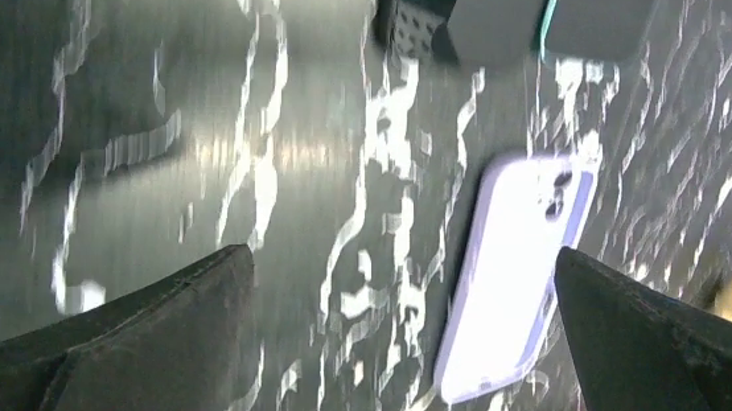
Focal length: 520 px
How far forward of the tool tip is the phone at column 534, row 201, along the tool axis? 0.091 m
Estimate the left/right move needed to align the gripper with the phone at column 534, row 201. right: 0.067 m
